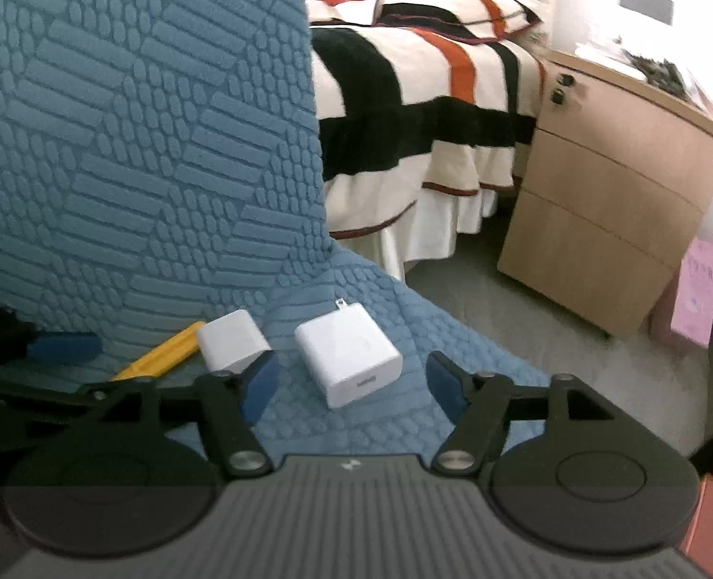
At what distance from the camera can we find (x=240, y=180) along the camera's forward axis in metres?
0.238

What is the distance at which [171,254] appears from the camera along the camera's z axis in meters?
0.221

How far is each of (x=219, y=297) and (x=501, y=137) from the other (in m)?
0.609

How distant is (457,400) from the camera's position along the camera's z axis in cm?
9.6

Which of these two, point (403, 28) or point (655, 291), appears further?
point (655, 291)

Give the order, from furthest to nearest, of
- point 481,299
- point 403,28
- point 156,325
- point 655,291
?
point 481,299 > point 655,291 > point 403,28 > point 156,325

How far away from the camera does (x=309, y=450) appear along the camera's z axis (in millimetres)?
199

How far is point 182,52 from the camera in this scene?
16.5 cm

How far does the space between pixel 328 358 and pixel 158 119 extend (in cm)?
18.6

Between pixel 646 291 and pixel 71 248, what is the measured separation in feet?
3.076

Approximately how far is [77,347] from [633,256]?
890 millimetres

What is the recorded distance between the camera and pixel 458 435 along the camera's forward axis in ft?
0.216

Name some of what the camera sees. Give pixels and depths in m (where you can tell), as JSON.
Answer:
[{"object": "wooden drawer cabinet", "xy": [610, 207], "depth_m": 0.582}, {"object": "larger charger", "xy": [352, 360], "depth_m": 0.217}, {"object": "cube", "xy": [233, 341], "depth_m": 0.227}, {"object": "pink bag", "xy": [696, 289]}, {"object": "striped bed", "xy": [419, 97], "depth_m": 0.415}]

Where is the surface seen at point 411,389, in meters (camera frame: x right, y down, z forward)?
(0.037, 0.067, 0.231)

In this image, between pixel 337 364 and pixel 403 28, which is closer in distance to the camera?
pixel 337 364

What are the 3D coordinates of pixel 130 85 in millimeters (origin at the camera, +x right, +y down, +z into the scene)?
(-134, -120, 153)

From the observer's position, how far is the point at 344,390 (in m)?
0.216

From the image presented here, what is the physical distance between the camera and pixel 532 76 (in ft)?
2.092
